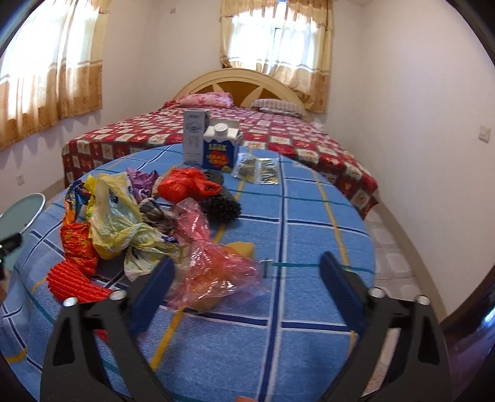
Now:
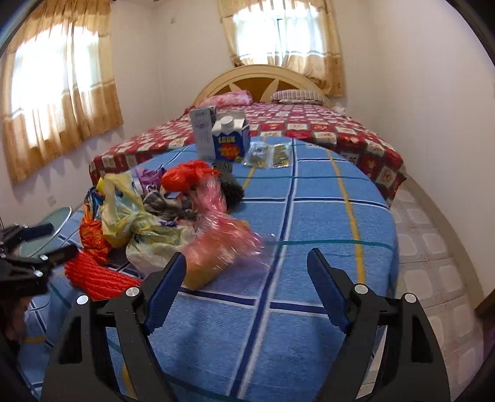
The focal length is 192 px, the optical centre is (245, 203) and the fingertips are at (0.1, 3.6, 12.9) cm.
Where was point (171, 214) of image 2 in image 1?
[168, 226]
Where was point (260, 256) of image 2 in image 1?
[263, 277]
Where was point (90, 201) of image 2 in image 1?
[73, 198]
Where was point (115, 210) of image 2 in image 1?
[108, 217]
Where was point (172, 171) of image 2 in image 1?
[171, 179]
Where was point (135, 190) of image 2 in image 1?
[132, 196]
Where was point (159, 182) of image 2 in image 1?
[153, 187]
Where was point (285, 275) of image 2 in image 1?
[289, 295]
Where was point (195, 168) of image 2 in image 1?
[193, 177]
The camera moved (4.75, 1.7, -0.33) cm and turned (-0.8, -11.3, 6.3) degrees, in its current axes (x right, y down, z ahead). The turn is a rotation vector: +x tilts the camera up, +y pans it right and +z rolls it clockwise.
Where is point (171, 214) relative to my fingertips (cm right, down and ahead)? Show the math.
In image 1: (168, 226)
Lens distortion: small
Corrected for the turn = (168, 226) rotated by (0.8, 11.3, -6.3) degrees = (212, 228)
Parallax in x = 212 - 171 = 41 px
Pixels from centre = 212 - 245 = -33 px
Depth = (focal length * move right - pixels from centre * move ahead) / parallax = (192 * 4.75 - (-33) * (-0.33)) / 41 = (912 - 10.89) / 41 = 901.11 / 41 = 22.0 cm
Right of the camera: about -8.9 cm
Down from the camera: about 1.3 cm
Offset = (right, down, depth) - fingertips = (-8.9, 1.3, 22.0) - (0.1, 3.6, 12.9) = (-9.0, -2.3, 9.1) cm
Between the fingers? no
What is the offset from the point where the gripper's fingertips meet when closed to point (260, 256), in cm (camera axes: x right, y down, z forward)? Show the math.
In image 1: (263, 277)
Lens distortion: small
Corrected for the turn = (263, 277) rotated by (0.8, 11.3, -6.3) degrees = (311, 272)
Parallax in x = 311 - 260 = 51 px
Pixels from centre = 311 - 245 = 66 px
Depth = (focal length * move right - pixels from centre * move ahead) / parallax = (192 * 4.75 - 66 * (-0.33)) / 51 = (912 - (-21.78)) / 51 = 933.78 / 51 = 18.3 cm
Right of the camera: about 1.5 cm
Down from the camera: about 5.3 cm
Offset = (right, down, depth) - fingertips = (1.5, 5.3, 18.3) - (0.1, 3.6, 12.9) = (1.4, 1.7, 5.4) cm
Between the fingers? no
